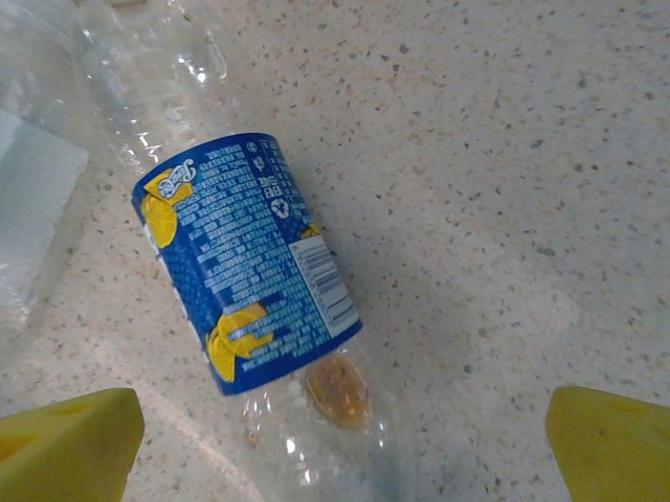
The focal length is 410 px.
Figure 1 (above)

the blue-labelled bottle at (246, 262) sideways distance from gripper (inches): left 1.1
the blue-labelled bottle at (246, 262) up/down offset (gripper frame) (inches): up 0.6
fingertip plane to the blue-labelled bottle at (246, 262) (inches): 1.7
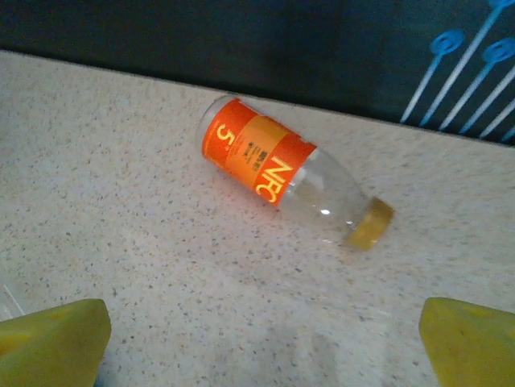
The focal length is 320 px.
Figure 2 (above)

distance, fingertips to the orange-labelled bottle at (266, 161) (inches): 5.8
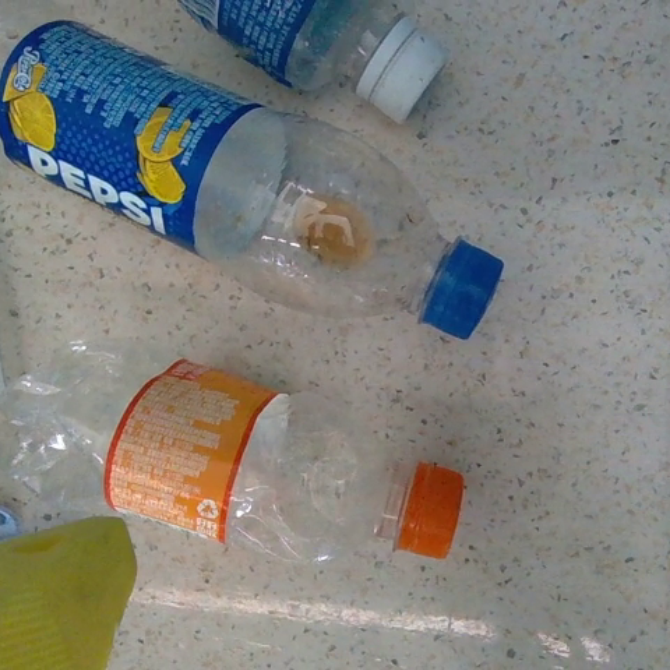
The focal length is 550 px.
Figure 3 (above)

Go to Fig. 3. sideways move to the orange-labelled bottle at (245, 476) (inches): left 1.9
